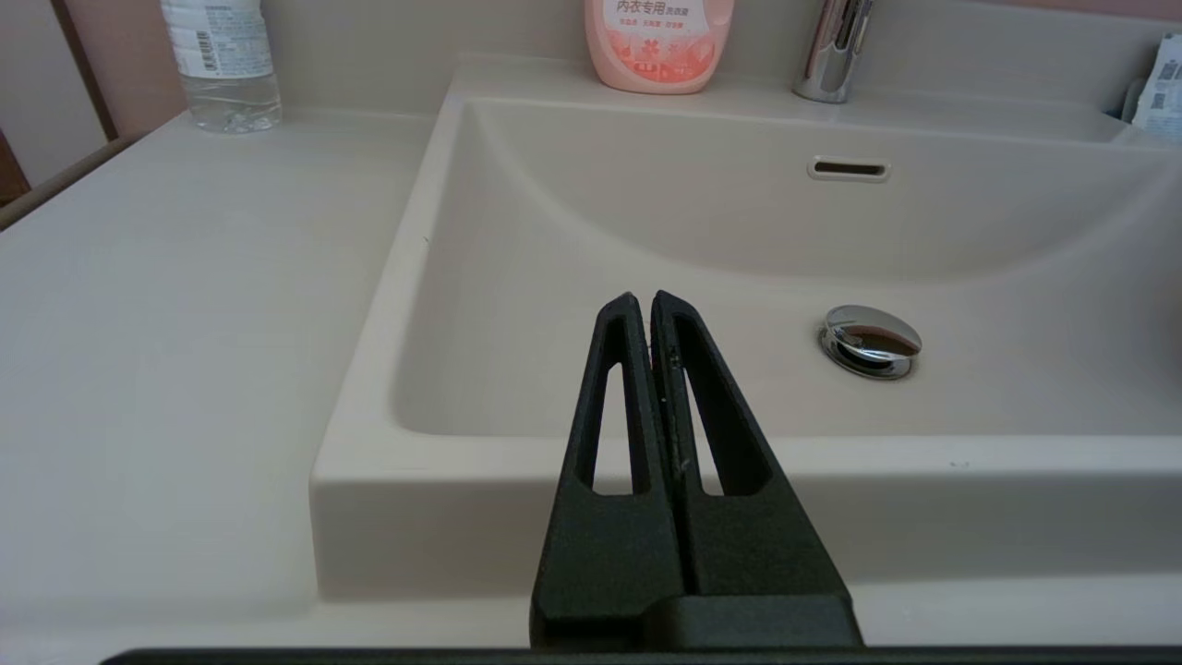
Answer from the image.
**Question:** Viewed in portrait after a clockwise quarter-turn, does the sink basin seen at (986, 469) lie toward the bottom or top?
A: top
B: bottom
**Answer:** B: bottom

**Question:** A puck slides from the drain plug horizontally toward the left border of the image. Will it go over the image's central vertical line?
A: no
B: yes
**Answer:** B: yes

